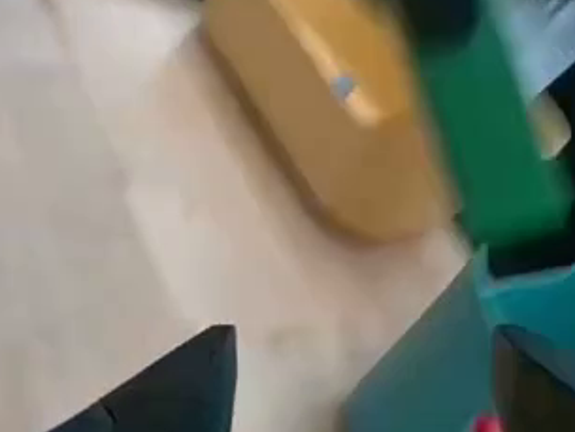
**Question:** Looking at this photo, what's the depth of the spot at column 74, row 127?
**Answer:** About 33.6 cm

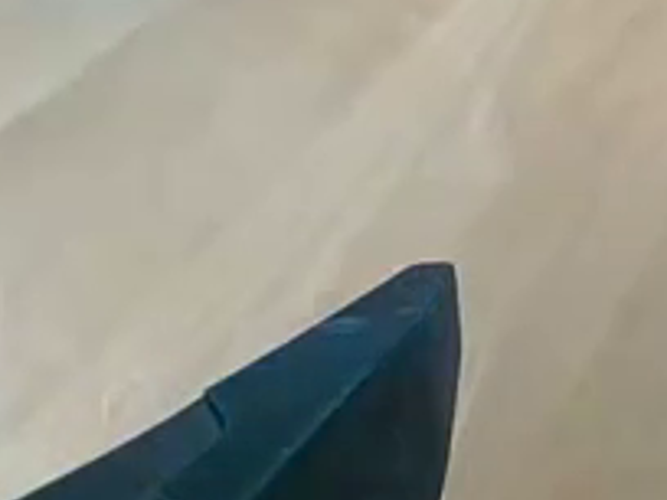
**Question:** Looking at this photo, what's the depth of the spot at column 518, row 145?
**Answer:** About 30.2 cm

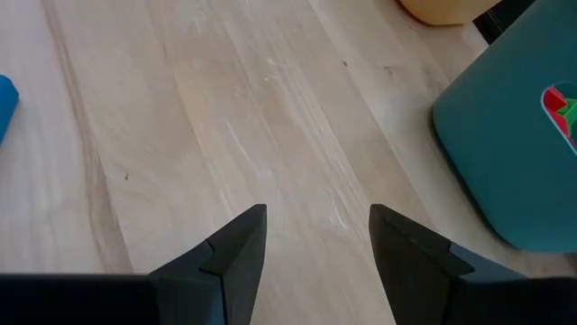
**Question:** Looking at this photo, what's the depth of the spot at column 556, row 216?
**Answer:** About 18.9 cm

